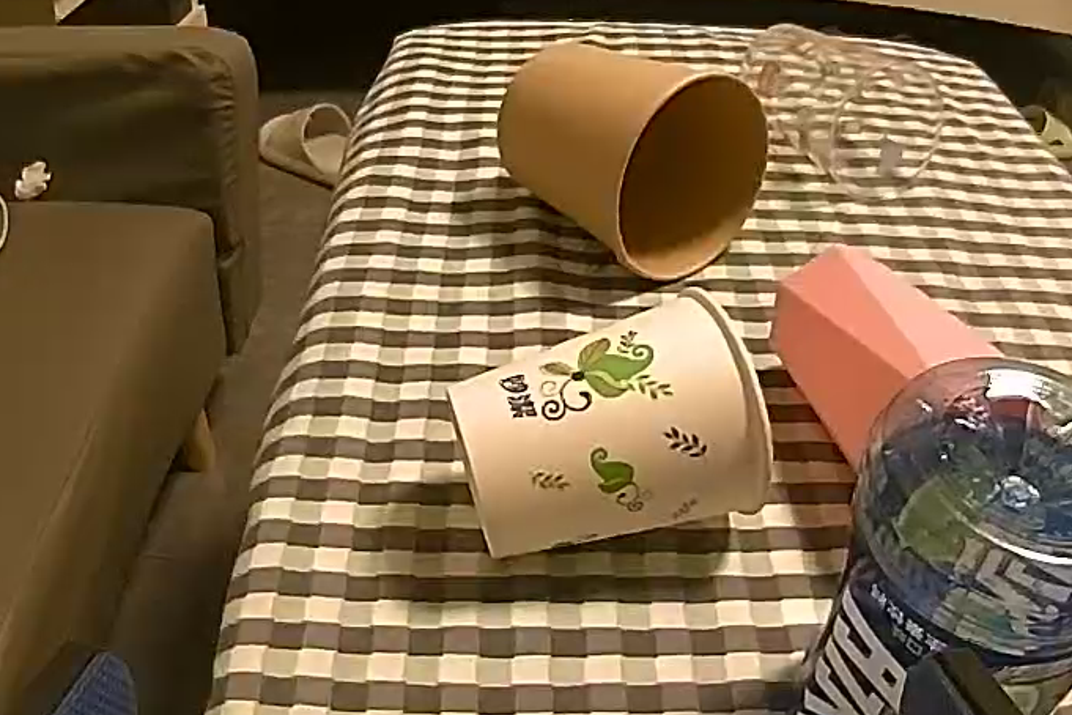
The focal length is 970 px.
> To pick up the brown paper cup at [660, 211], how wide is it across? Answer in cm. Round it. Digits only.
8
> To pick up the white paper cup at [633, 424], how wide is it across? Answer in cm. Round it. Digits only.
6
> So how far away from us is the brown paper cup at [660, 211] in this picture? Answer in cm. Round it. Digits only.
42
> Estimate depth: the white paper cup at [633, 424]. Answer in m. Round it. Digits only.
0.26
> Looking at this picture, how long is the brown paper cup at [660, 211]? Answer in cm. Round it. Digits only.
12
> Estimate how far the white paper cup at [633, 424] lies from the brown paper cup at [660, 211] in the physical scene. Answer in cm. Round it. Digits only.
19
